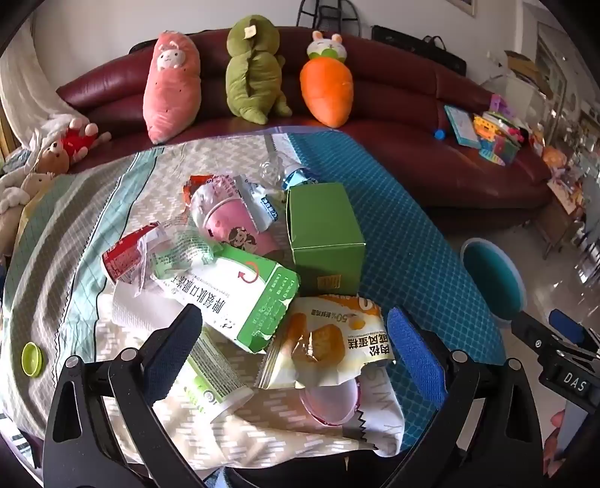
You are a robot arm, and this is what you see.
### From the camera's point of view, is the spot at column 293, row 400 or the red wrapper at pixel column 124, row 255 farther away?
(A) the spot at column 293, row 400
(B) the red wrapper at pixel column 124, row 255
B

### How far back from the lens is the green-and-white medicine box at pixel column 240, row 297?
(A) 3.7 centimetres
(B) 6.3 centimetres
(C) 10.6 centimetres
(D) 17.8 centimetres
D

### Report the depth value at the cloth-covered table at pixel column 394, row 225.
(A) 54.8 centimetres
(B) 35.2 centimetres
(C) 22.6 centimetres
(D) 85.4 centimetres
B

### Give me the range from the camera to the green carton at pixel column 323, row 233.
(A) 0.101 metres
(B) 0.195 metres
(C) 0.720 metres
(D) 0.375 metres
B

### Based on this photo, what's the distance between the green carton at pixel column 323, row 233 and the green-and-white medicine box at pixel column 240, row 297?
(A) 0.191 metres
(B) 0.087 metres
B

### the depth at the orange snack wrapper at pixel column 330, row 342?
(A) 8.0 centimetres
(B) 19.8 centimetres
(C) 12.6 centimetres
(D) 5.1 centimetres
B

